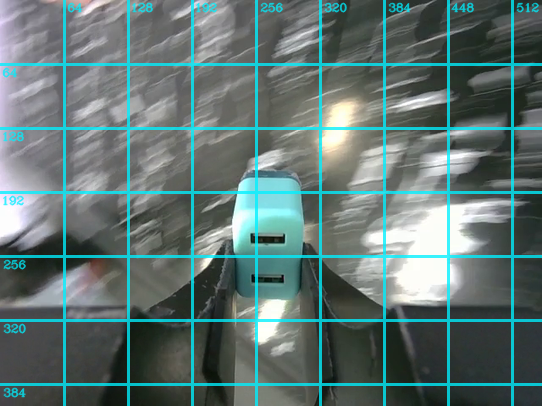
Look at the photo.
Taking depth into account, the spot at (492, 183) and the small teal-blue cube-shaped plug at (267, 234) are 191 mm apart.
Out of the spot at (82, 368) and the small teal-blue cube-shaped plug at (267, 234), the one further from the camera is the small teal-blue cube-shaped plug at (267, 234).
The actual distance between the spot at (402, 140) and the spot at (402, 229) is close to 71 mm.
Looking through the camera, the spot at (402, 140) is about 253 mm away.
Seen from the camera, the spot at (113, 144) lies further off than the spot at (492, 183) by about 213 mm.
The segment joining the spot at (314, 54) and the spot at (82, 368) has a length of 286 mm.
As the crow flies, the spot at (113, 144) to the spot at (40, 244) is 196 mm.
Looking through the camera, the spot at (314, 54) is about 274 mm away.
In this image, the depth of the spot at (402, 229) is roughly 268 mm.
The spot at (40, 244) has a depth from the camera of 483 mm.
